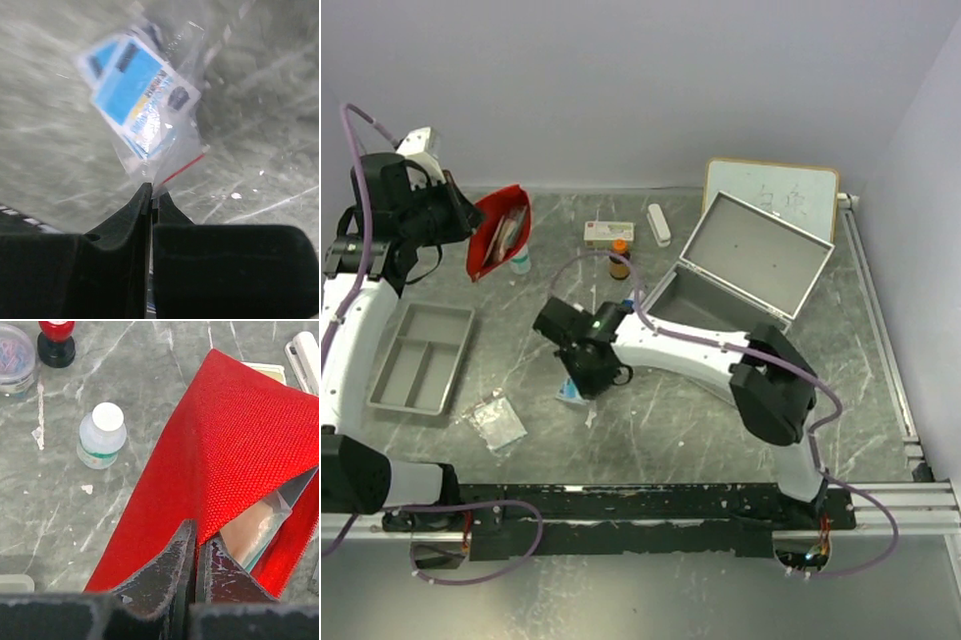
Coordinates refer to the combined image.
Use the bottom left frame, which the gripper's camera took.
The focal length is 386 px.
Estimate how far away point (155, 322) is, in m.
0.511
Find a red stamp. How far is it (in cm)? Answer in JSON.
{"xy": [55, 331], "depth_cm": 38.9}
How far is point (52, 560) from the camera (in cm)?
40.2
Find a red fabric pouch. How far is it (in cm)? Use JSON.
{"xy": [238, 451], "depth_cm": 14.1}
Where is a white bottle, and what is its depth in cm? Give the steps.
Position in the image: (101, 435)
Edge pixels: (79, 424), (123, 446)
Size in pixels = sqrt((123 - 79)**2 + (446 - 424)**2) = 49 px
Physical size ~ 4.6 cm
Distance from the camera = focal length * physical size / size in pixels = 386 * 4.6 / 49 = 36.2 cm
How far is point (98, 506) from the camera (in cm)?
43.2
